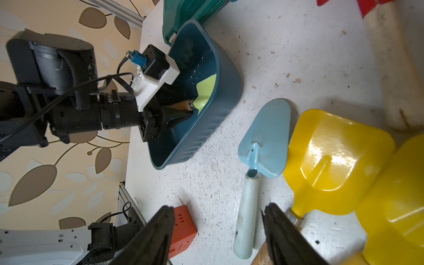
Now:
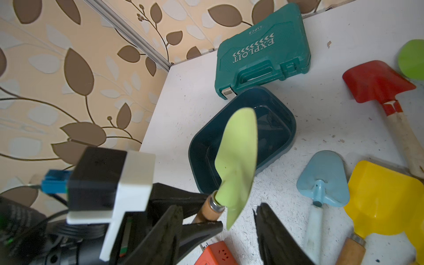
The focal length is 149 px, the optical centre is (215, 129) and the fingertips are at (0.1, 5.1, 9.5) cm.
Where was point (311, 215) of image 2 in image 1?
[244, 187]
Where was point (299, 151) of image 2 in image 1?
[247, 105]
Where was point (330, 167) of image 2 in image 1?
[273, 123]
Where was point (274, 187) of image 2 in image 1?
[223, 151]
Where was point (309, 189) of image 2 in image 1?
[244, 154]
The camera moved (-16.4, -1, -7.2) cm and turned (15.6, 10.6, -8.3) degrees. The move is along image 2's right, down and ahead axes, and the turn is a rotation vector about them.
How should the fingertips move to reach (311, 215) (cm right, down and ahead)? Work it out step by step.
Same point in image 1: (244, 187)
Lens distortion: small
Without the rotation = (244, 187) rotated by (-15.6, -10.6, 8.3) degrees = (205, 242)
Disparity in x = 205 - 311 = -106 px
Pixels from centre = 205 - 215 = -10 px
Depth = (focal length * move right - pixels from centre * move ahead) / disparity = (149 * (-16.4) - (-10) * (-7.2)) / (-106) = (-2443.6 - 72) / (-106) = -2515.6 / (-106) = 23.7 cm
Right of the camera ~ 15.4 cm
Down from the camera ~ 12.9 cm
From the fingertips = (right, down, depth) - fingertips = (15.4, 12.9, 23.7) - (0.1, 5.1, 9.5) = (15.3, 7.8, 14.2) cm
Would the fingertips close on that exact spot? no
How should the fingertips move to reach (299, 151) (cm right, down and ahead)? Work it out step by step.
Same point in image 1: (247, 105)
Lens distortion: small
Without the rotation = (247, 105) rotated by (-15.6, -10.6, 8.3) degrees = (219, 149)
Disparity in x = 219 - 299 = -80 px
Pixels from centre = 219 - 215 = 4 px
Depth = (focal length * move right - pixels from centre * move ahead) / disparity = (149 * (-16.4) - 4 * (-7.2)) / (-80) = (-2443.6 - (-28.8)) / (-80) = -2414.8 / (-80) = 30.2 cm
Right of the camera ~ 17.1 cm
Down from the camera ~ 4.2 cm
From the fingertips = (right, down, depth) - fingertips = (17.1, 4.2, 30.2) - (0.1, 5.1, 9.5) = (17.0, -0.9, 20.7) cm
Would the fingertips close on that exact spot? no
